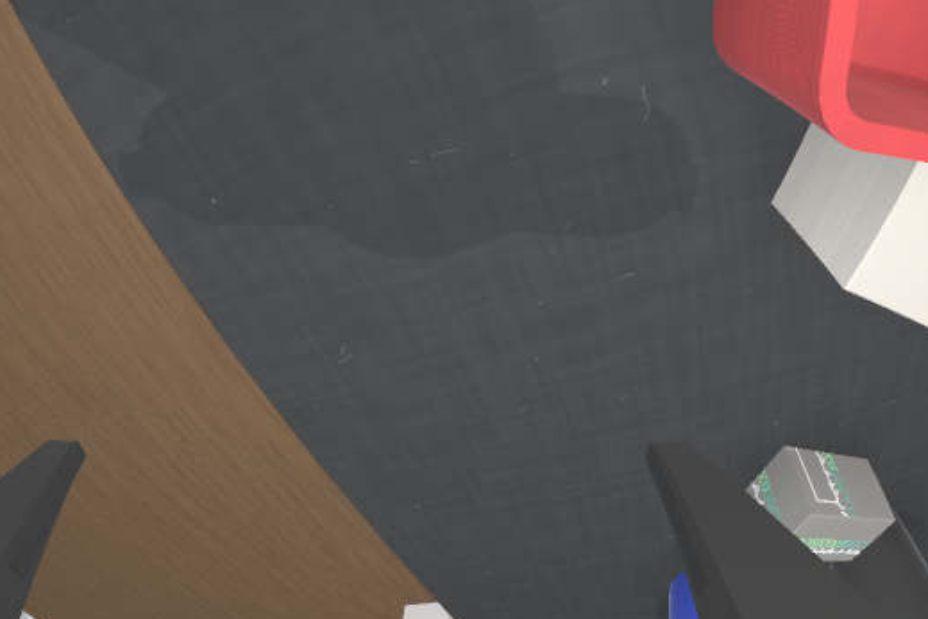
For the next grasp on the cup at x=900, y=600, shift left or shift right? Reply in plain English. I'd say right.
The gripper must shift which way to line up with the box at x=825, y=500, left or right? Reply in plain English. Right, as far as I can tell.
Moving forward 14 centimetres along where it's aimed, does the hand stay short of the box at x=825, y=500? No.
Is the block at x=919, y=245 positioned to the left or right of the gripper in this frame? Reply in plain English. The answer is right.
